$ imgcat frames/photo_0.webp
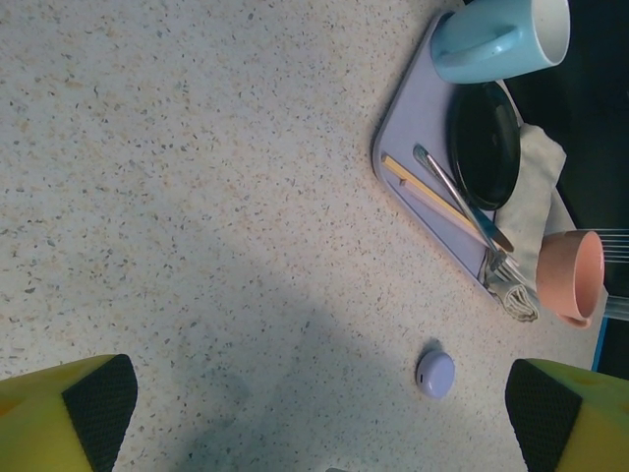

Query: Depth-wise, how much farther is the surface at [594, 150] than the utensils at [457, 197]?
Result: 130 mm
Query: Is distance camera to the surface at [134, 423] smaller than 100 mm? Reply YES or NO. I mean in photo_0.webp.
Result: NO
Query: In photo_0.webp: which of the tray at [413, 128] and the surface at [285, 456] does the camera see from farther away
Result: the tray at [413, 128]
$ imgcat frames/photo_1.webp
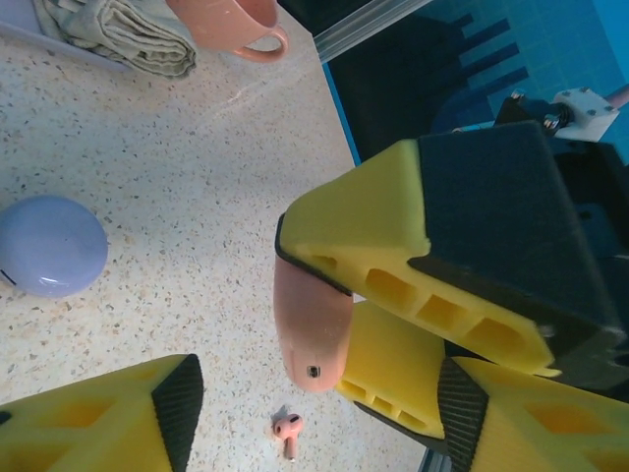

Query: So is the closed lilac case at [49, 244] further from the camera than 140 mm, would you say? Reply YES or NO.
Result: YES
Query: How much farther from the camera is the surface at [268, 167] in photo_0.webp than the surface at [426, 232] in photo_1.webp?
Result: 209 mm
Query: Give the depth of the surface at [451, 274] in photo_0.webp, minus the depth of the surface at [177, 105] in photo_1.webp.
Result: 126 mm
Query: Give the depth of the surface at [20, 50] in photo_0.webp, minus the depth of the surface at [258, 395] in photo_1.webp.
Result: -94 mm
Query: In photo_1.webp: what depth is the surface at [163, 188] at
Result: 268 mm
